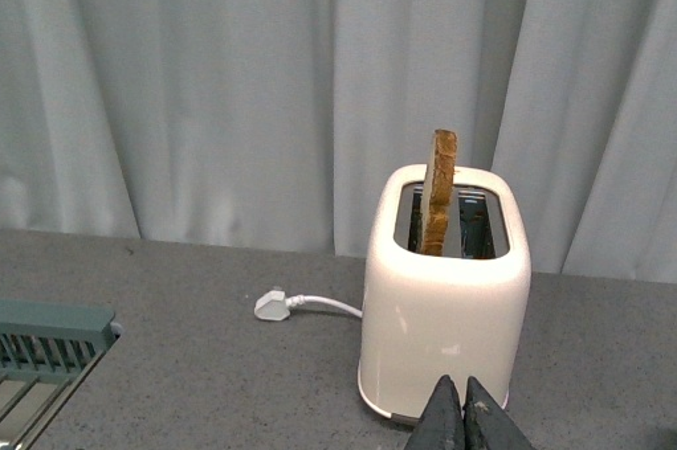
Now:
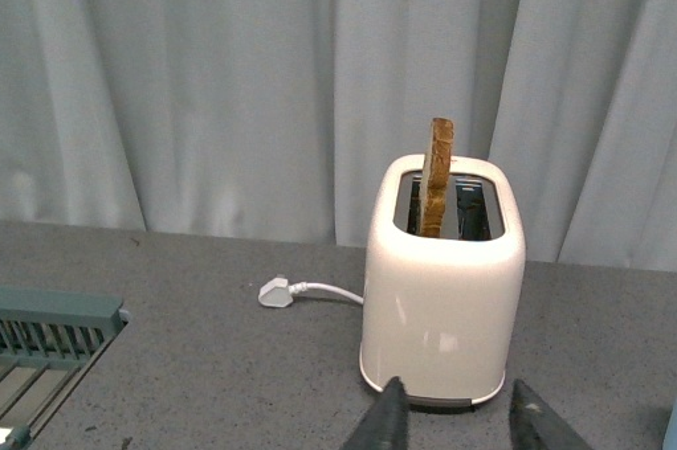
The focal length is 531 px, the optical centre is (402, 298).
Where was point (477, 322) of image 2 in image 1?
[480, 343]
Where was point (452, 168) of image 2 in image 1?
[455, 181]
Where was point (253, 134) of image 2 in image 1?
[250, 141]
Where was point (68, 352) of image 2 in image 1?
[58, 365]
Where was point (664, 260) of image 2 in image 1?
[671, 271]
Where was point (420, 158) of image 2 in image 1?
[422, 168]
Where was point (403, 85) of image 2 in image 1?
[404, 92]
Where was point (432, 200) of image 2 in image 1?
[434, 216]
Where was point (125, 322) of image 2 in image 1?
[117, 335]
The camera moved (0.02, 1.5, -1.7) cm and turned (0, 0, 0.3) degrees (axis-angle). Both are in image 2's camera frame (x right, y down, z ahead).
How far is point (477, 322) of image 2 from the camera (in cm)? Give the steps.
Match in image 1: (480, 343)
Lens distortion: small
Corrected for the turn = (480, 343) rotated by (0, 0, -0.3) degrees = (480, 343)
Parallax in y = 343 - 322 = 21 px
Pixels from centre = 343 - 298 = 45 px
Depth = (focal length * move down - pixels from centre * move ahead) / parallax = (531 * 1.5 - 45 * (-1.7)) / 21 = (796.5 - (-76.5)) / 21 = 873 / 21 = 41.6 cm
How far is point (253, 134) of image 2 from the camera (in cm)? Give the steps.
Match in image 1: (250, 141)
Lens distortion: small
Corrected for the turn = (250, 141) rotated by (0, 0, -0.3) degrees = (249, 142)
Parallax in y = 142 - 134 = 8 px, too small to triangulate
Depth: about 65.5 cm
